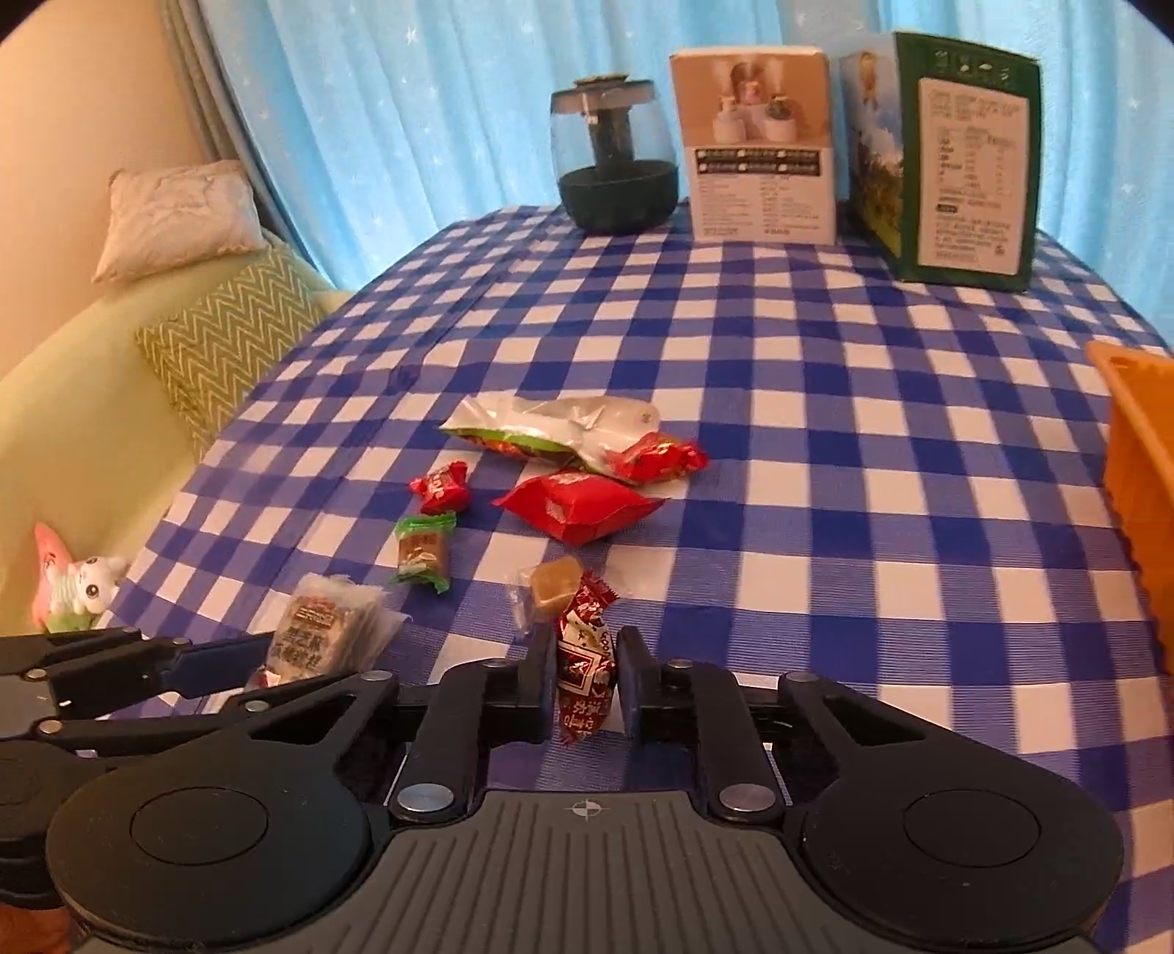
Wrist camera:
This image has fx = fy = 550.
Side to side, the width of the red wrapper at pixel column 658, row 455 is about 2.3 cm.
Lengthwise, the red wrapper at pixel column 658, row 455 comes in at around 4.1 cm.
The distance between the lens and the red wrapper at pixel column 658, row 455 is 24.3 cm.
